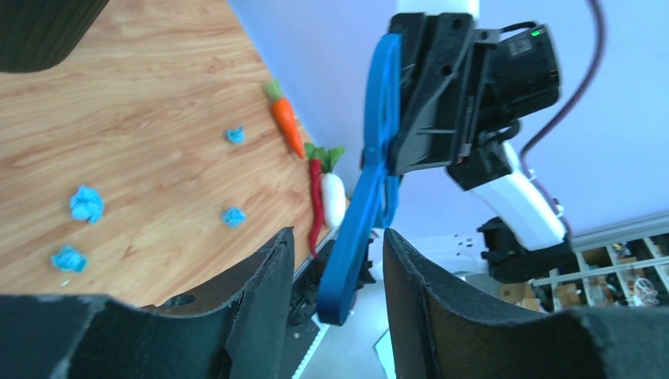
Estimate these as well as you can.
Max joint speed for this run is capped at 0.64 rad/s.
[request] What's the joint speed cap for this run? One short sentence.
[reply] The joint speed is capped at 0.64 rad/s.
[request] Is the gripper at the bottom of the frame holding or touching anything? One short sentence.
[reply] It looks to have a long blue strip between its black fingers.
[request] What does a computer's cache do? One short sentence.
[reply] It keeps frequently used data close at hand so it can be accessed faster.
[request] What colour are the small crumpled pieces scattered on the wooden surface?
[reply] Light blue
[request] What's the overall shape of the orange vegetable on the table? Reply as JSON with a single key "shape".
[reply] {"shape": "long and tapered"}
